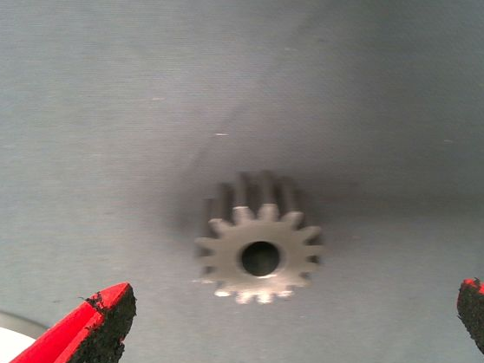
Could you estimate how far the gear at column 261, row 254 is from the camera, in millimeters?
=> 116mm from the camera.
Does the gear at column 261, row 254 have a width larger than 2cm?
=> Yes
